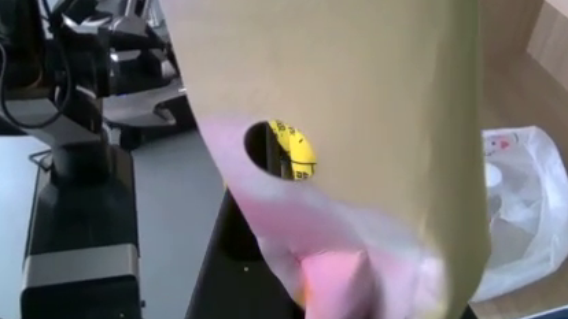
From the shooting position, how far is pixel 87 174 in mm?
677

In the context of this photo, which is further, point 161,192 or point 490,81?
point 161,192

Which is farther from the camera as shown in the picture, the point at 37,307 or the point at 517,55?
the point at 517,55

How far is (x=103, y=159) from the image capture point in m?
0.67

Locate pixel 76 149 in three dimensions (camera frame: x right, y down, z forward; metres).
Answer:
(-0.306, -0.014, 0.638)

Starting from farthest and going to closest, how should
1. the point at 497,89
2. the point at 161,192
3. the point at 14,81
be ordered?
1. the point at 161,192
2. the point at 497,89
3. the point at 14,81

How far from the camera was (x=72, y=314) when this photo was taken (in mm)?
562

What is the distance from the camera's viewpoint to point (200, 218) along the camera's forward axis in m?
1.54

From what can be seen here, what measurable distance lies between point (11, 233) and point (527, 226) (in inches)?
66.97

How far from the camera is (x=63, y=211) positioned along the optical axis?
2.112 ft

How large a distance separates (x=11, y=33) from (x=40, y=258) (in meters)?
0.29

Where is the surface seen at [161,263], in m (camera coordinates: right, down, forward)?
(-0.398, 0.336, 1.425)

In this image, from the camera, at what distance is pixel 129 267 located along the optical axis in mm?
605

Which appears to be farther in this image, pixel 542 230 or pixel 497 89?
pixel 497 89

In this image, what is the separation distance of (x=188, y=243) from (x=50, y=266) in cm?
89.9

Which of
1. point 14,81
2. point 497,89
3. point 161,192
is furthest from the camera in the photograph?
point 161,192

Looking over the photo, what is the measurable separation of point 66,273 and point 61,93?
0.781 feet

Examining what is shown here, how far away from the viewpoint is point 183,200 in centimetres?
160.1

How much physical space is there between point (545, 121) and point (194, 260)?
104.5 centimetres

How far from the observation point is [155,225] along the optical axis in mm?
1531

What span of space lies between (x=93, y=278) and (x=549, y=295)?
22.96 inches

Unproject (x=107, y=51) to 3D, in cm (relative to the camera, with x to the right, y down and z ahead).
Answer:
(-23.8, -14.6, 58.4)

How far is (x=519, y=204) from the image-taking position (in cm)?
64.6
